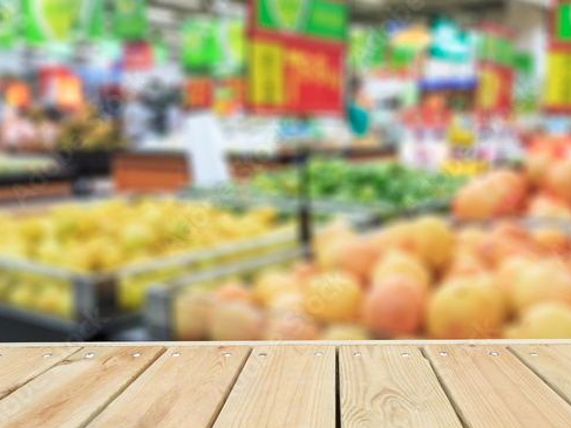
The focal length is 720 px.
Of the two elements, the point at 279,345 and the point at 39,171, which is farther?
the point at 39,171

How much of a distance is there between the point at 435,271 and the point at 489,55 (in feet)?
13.4

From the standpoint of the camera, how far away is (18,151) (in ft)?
27.0

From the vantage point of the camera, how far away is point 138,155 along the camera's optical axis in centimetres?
818

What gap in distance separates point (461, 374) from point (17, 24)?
12348mm

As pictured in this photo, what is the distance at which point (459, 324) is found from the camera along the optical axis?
156cm

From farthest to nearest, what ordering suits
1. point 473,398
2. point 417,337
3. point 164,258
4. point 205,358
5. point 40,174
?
point 40,174
point 164,258
point 417,337
point 205,358
point 473,398

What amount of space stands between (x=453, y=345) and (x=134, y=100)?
516 inches

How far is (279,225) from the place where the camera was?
10.3 feet

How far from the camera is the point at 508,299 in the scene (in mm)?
1669

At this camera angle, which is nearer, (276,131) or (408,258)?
(408,258)

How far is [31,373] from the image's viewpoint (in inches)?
46.4

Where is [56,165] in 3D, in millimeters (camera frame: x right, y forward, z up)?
(-1812, 5891, 389)

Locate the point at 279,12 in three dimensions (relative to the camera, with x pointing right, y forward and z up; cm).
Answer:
(-2, 272, 77)

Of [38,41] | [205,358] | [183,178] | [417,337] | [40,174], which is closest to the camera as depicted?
[205,358]

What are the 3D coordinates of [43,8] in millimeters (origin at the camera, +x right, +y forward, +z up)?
(-3174, 9686, 2717)

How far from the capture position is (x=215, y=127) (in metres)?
4.25

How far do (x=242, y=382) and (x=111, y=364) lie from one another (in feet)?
0.79

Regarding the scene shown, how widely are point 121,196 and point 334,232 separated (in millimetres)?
2047

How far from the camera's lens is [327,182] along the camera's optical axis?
12.4ft

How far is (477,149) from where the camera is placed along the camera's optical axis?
565cm

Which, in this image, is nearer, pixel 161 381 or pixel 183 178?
pixel 161 381

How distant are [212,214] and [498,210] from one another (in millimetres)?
1319
